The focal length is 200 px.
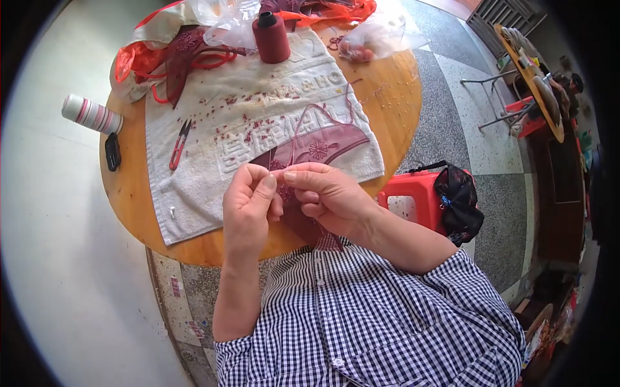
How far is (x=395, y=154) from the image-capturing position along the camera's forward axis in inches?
12.60

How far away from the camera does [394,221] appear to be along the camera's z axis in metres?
0.228

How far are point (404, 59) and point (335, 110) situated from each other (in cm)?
24.7

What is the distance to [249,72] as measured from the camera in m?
0.330

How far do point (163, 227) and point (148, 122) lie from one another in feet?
0.811

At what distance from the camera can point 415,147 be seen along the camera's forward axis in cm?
104.6

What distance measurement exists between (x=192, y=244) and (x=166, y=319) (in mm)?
1274

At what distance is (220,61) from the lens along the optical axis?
0.326 metres

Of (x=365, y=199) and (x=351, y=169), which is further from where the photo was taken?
(x=351, y=169)

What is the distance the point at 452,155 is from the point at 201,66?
1393mm

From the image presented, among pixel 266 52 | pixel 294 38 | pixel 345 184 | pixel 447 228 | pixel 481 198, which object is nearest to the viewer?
pixel 345 184

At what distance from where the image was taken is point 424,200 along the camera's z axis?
1.950ft

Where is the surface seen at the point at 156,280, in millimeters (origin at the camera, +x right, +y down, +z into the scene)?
(-990, 575, 980)

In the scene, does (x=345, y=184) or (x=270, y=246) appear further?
(x=270, y=246)

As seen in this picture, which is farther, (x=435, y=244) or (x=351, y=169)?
(x=351, y=169)

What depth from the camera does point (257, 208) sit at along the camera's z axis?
0.200m

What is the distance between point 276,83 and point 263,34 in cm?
10.4

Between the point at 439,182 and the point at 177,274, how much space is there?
1.416 m

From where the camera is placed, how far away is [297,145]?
1.046ft

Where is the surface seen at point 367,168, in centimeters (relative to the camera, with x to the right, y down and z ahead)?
(10.4, -4.3, 31.0)

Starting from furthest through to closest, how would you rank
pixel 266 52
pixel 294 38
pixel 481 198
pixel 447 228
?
pixel 481 198, pixel 447 228, pixel 294 38, pixel 266 52

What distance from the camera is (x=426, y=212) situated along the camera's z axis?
58.8 cm

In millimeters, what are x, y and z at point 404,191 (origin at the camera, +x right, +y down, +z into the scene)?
(411, -15, 728)
